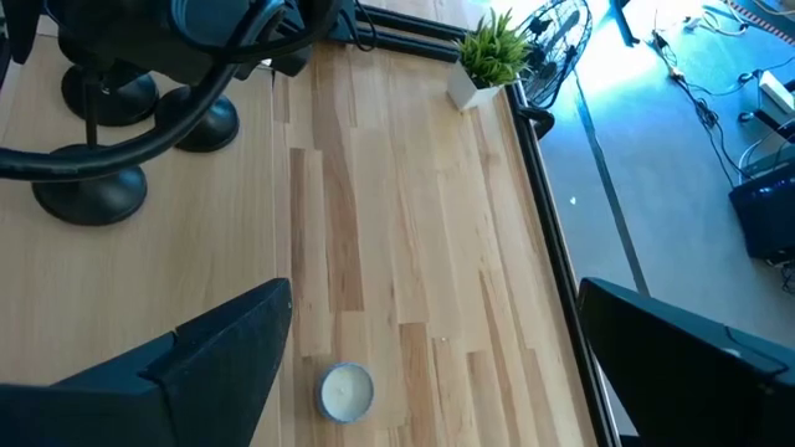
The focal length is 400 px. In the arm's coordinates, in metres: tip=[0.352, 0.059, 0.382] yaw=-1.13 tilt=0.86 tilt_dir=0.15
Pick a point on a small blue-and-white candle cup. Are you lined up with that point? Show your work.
Small blue-and-white candle cup: pixel (345, 390)
Where the gripper would land if lowered vertically: (302, 388)
Error right in the picture: about 0.045 m
Error up in the picture: about -0.003 m
Picture right, in the arm's axes = (cos(yaw), sin(yaw)) = (cos(-1.13), sin(-1.13)) = (0.427, -0.904)
Picture up, in the arm's axes = (-sin(yaw), cos(yaw)) = (0.904, 0.427)
Move = error right * picture right + error up * picture up = 0.045 * (0.427, -0.904) + (-0.003) * (0.904, 0.427) = (0.017, -0.042) m
New position = tip + move = (0.352, 0.059) + (0.017, -0.042) = (0.369, 0.017) m
Length of the move = sqrt(0.017^2 + (-0.042)^2) = 0.045 m
Lined up (within 0.02 m)? 0.045 >= 0.02, so no
